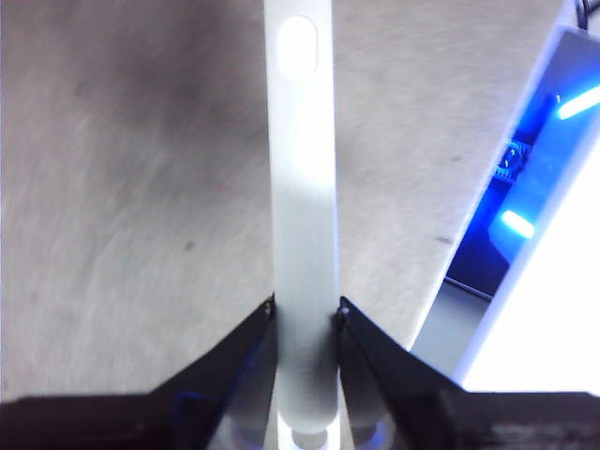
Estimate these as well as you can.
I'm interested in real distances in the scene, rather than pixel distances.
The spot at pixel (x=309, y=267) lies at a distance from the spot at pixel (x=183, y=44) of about 20.6 cm.
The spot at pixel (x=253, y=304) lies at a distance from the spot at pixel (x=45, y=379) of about 17.4 cm.
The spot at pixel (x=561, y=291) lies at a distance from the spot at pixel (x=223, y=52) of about 24.3 cm.
